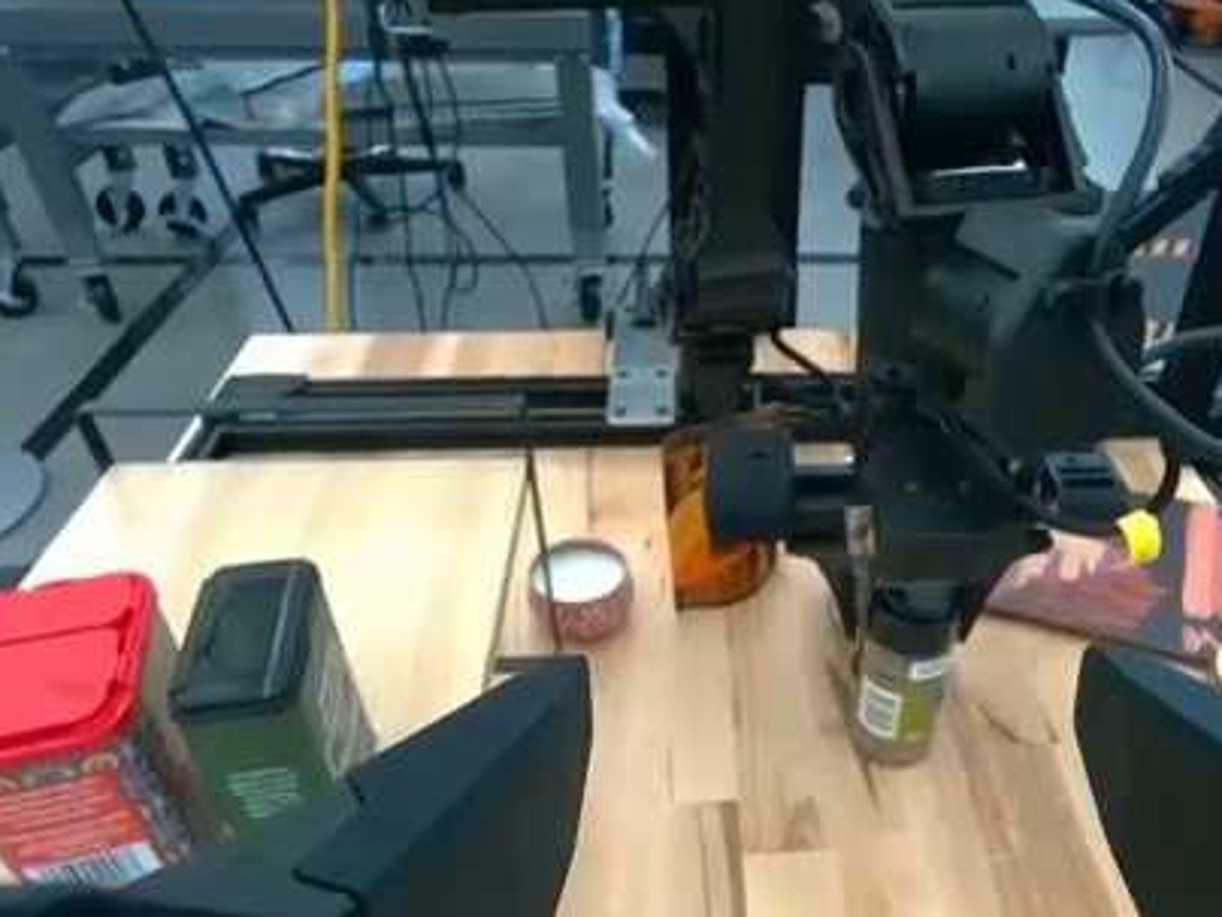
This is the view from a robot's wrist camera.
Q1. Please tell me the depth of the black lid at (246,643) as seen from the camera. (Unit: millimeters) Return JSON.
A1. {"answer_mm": 264}

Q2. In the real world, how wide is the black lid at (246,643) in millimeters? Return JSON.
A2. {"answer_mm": 32}

